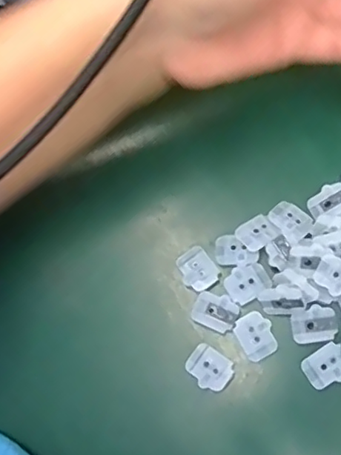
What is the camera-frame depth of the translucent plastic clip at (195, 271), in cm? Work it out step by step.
Opposite edges: (184, 252), (210, 286)
Physical size across the view ≈ 2.1 cm
Size in the image = √((210 - 184)² + (286 - 252)²) = 43 px
Focal length ≈ 560 px
Depth = focal length × physical size / size in the image = 560 × 2.1 / 43 = 27.3 cm
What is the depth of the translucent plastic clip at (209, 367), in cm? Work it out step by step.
Opposite edges: (190, 355), (228, 383)
Physical size across the view ≈ 2.2 cm
Size in the image = √((228 - 190)² + (383 - 355)²) = 47 px
Depth = focal length × physical size / size in the image = 560 × 2.2 / 47 = 26.2 cm
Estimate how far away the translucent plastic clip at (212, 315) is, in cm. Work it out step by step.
Opposite edges: (195, 301), (236, 320)
Physical size across the view ≈ 2.2 cm
Size in the image = √((236 - 195)² + (320 - 301)²) = 45 px
Depth = focal length × physical size / size in the image = 560 × 2.2 / 45 = 27.4 cm
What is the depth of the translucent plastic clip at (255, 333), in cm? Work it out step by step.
Opposite edges: (245, 315), (268, 356)
Physical size across the view ≈ 2.3 cm
Size in the image = √((268 - 245)² + (356 - 315)²) = 47 px
Depth = focal length × physical size / size in the image = 560 × 2.3 / 47 = 27.4 cm
